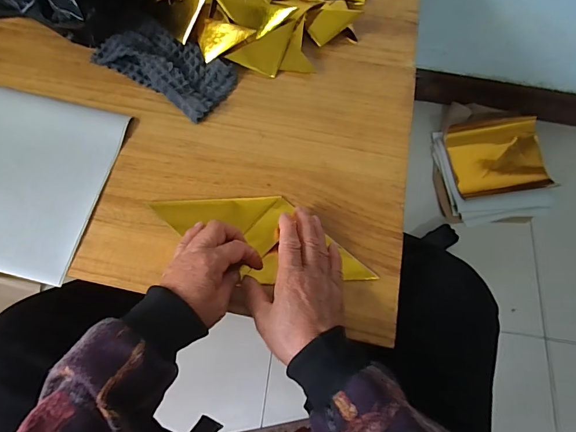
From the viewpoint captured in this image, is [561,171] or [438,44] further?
[561,171]

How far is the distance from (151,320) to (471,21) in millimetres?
932

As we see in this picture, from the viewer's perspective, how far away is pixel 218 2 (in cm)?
44.8

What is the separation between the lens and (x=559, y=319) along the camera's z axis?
5.057ft

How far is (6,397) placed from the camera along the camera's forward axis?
397 millimetres

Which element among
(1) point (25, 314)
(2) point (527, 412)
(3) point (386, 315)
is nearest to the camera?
(3) point (386, 315)

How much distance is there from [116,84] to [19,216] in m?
0.198

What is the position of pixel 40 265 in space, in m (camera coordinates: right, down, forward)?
(-0.267, 0.053, 0.385)

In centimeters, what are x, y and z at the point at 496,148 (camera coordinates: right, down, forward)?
(53.9, -17.7, 98.9)

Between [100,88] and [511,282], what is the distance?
37.05 inches

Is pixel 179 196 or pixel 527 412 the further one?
pixel 527 412

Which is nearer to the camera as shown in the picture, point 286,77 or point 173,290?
point 173,290

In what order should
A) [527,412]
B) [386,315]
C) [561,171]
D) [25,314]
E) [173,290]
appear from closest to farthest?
[173,290], [386,315], [25,314], [527,412], [561,171]

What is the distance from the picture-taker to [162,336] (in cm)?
32.9

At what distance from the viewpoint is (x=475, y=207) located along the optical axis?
93.4 centimetres

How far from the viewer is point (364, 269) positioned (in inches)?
16.05

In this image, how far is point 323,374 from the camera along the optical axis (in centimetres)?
31.7

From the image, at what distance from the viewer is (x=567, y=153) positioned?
128.3cm

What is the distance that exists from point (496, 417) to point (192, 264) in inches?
35.82

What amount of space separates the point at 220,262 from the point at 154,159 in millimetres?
170

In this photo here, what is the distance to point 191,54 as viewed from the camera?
46.4 cm

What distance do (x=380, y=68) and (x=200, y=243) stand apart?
13.44 inches

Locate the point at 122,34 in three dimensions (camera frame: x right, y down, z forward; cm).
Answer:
(-22.2, -24.3, 46.8)
